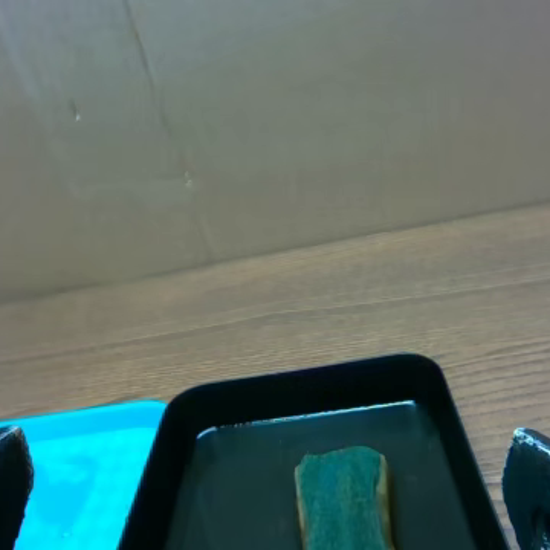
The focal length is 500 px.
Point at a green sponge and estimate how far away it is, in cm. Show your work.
Position in the image: (341, 475)
Edge pixels: (298, 503), (387, 497)
Size in the image = √((387 - 298)² + (503 - 497)²) = 89 px
Real size ≈ 4.6 cm
Distance = focal length × real size / size in the image = 500 × 4.6 / 89 = 25.8 cm
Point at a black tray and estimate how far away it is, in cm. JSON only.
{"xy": [243, 427], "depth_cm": 36.1}
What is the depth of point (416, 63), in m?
0.519
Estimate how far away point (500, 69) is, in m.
0.515
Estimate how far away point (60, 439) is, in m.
0.403
